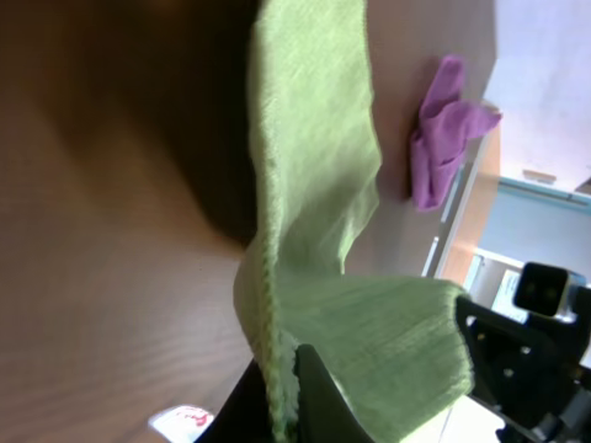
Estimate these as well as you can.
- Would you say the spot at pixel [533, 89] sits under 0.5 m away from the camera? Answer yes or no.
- No
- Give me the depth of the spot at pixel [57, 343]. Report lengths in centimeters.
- 15.8 cm
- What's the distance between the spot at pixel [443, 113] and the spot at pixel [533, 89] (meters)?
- 0.722 m
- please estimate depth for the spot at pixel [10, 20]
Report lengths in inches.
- 4.3 in
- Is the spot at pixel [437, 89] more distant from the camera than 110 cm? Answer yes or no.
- No
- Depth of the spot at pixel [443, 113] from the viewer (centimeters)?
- 49.1 cm
